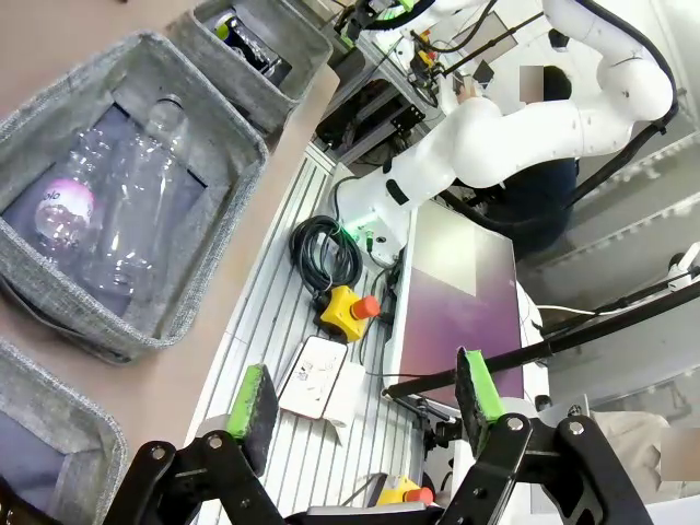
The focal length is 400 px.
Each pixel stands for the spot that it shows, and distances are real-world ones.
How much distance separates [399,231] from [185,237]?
54.0 cm

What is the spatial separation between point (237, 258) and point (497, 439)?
1.342ft

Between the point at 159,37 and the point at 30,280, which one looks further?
the point at 159,37

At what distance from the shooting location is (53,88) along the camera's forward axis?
0.23 metres

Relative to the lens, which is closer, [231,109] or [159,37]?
[159,37]

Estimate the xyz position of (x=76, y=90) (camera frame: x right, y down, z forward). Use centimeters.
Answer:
(-24.9, -16.2, 27.3)

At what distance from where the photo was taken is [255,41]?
0.59 meters

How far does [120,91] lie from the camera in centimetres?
35.5

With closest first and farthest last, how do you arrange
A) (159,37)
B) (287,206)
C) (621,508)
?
(621,508) < (159,37) < (287,206)

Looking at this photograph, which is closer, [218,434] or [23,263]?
[218,434]

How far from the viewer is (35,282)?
22.7 cm

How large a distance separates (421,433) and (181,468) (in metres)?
0.82

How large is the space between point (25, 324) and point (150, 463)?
286 millimetres

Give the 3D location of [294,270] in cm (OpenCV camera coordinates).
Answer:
(-9.8, 0.3, 69.9)

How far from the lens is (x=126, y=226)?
0.36 meters

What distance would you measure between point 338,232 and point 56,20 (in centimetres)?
62.3

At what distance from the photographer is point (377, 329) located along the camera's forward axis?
808 mm

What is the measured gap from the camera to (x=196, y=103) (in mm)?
382

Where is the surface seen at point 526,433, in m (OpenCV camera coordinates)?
(0.048, 0.045, 0.094)

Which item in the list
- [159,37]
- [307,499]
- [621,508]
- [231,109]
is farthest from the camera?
[307,499]

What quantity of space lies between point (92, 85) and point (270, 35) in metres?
0.41

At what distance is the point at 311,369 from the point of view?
0.62 metres

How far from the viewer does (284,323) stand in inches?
25.59
